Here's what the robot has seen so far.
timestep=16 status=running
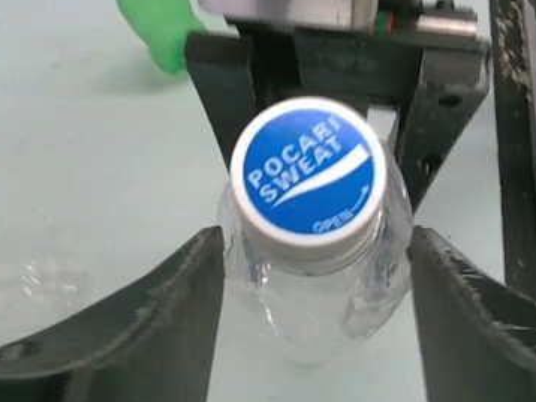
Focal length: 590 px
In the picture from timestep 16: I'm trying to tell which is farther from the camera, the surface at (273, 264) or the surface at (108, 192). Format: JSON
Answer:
{"value": "surface at (108, 192)"}
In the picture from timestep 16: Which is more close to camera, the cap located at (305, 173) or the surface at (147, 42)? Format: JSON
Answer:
{"value": "cap located at (305, 173)"}
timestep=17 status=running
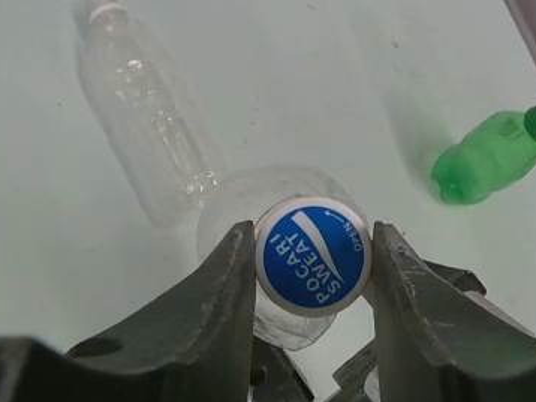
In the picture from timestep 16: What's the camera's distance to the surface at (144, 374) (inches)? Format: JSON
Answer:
{"value_in": 3.5}
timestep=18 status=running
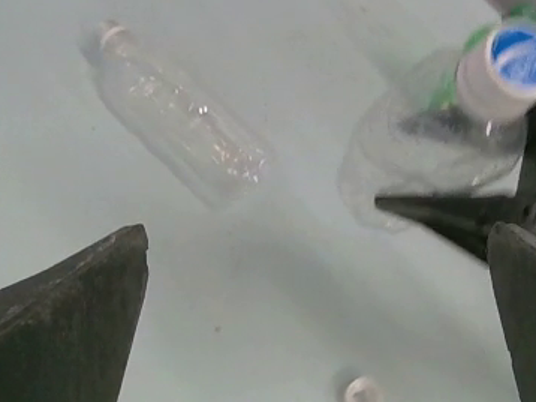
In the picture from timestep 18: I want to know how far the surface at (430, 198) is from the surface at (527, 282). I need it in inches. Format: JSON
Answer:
{"value_in": 7.5}
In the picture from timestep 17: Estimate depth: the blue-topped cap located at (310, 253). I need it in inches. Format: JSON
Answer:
{"value_in": 5.1}
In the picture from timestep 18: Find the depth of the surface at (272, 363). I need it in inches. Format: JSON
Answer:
{"value_in": 19.3}
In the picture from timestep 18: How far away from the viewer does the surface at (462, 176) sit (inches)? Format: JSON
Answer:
{"value_in": 11.4}
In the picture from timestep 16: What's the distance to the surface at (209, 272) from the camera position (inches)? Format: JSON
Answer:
{"value_in": 5.2}
